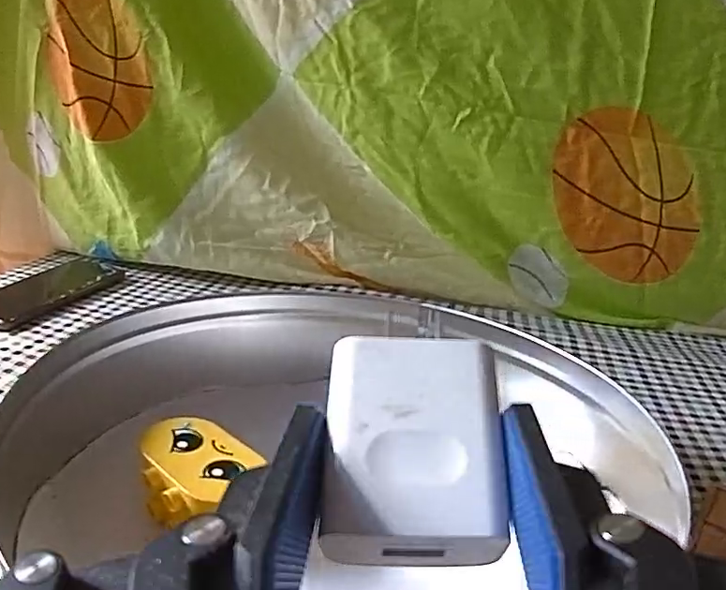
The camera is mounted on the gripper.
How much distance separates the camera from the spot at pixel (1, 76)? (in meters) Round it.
0.50 meters

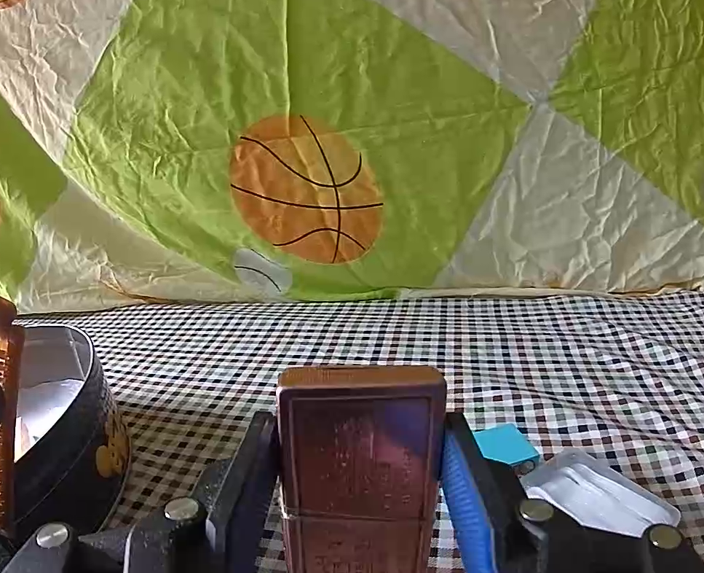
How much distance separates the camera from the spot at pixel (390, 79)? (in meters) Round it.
0.39 meters

